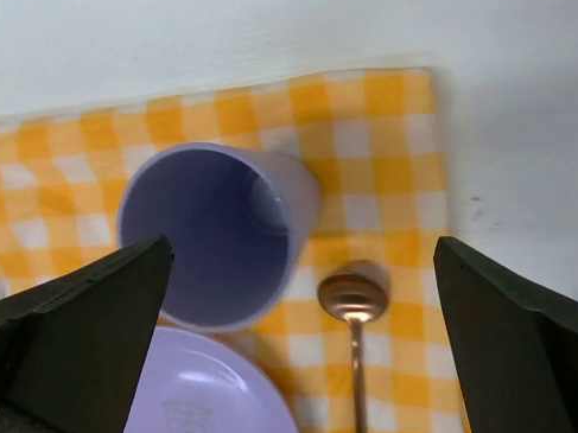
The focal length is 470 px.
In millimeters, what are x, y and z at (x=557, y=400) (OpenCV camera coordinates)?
(43, 30, 73)

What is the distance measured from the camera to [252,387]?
359 mm

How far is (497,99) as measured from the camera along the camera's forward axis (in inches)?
11.22

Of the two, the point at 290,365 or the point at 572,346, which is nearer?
the point at 572,346

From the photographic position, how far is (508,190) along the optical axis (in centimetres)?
29.6

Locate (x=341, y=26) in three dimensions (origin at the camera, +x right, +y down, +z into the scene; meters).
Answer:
(0.034, -0.125, 0.298)

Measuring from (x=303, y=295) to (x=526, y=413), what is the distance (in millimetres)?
261

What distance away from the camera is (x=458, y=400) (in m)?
0.317

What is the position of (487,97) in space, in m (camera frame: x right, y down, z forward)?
(0.127, -0.076, 0.286)

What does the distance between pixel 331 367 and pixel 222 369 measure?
8.3 centimetres

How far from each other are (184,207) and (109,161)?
0.121 m

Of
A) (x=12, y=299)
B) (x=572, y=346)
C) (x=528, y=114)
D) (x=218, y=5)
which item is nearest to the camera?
(x=572, y=346)

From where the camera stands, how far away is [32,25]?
34.9cm

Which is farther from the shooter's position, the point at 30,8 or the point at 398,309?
the point at 30,8

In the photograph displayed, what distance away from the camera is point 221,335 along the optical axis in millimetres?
364

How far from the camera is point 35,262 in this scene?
38.7 centimetres

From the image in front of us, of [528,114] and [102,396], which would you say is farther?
[528,114]

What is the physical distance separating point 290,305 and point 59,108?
0.228 meters

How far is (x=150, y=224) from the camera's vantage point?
0.237 m

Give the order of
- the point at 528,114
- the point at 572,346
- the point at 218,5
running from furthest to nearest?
the point at 218,5, the point at 528,114, the point at 572,346

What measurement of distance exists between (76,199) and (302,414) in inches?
9.35

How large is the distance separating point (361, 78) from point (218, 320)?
0.564 feet

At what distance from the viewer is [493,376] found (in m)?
0.101
